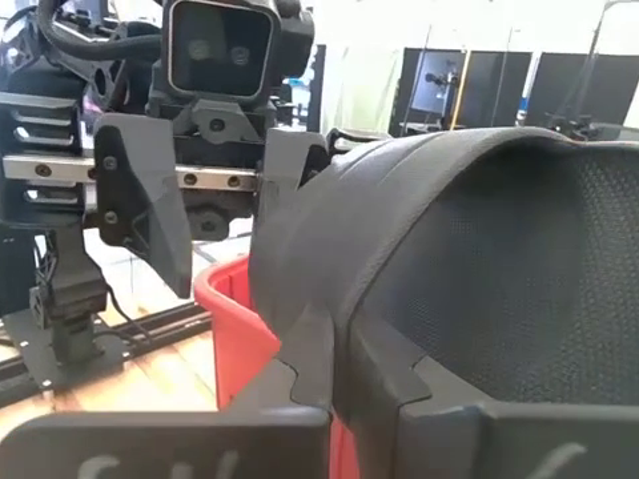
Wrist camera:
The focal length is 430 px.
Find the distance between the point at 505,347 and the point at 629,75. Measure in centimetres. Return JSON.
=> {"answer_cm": 352.7}
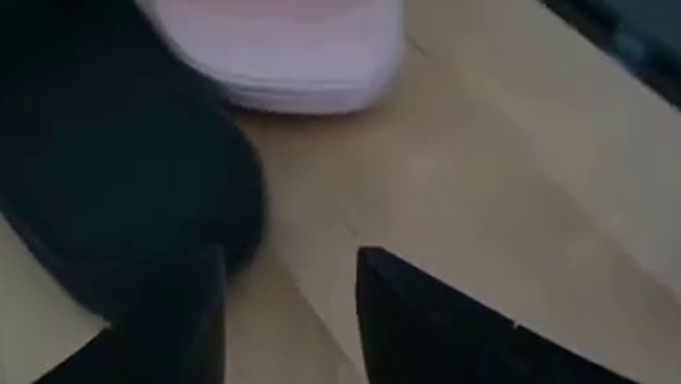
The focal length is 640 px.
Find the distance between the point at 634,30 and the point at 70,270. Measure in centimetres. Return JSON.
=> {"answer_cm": 23.6}
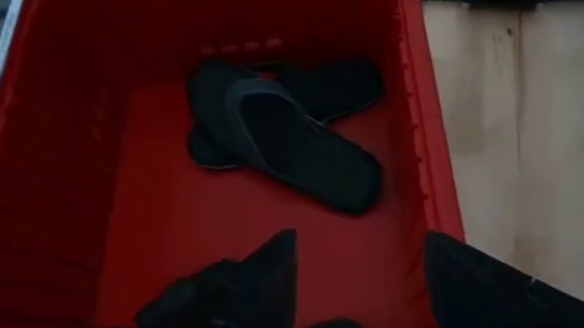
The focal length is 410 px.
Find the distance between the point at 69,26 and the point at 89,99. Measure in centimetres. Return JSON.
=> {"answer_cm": 9.3}
